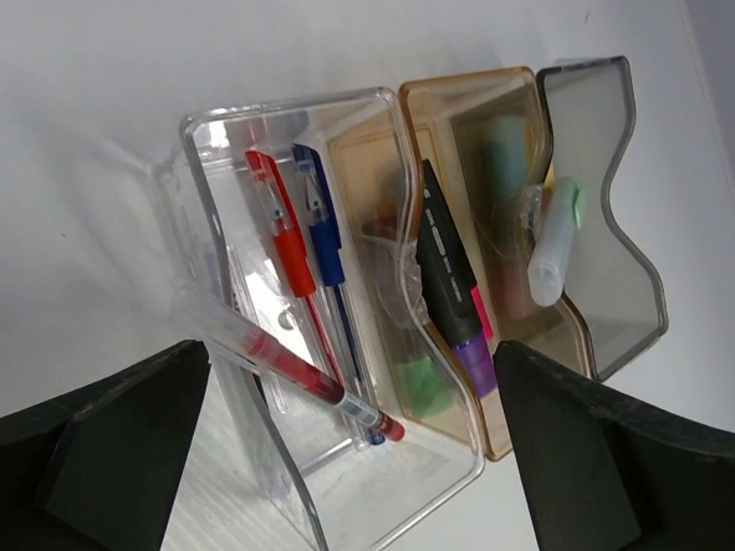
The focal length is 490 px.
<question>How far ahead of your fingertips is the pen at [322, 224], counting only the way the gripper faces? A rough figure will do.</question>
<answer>8 centimetres</answer>
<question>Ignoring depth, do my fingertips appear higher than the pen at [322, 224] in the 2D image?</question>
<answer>No</answer>
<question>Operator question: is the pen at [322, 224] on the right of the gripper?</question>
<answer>No</answer>
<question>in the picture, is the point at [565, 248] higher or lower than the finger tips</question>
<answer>Higher</answer>
